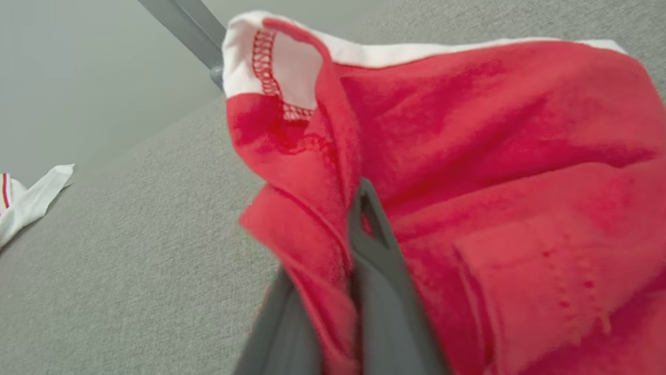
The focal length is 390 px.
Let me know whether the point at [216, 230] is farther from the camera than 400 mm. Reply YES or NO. NO
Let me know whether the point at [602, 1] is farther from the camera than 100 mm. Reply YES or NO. YES
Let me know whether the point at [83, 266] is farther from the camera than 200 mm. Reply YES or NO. YES
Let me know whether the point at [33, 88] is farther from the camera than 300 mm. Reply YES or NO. YES
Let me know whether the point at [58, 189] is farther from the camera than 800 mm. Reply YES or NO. NO
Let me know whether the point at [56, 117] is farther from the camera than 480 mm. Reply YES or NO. YES
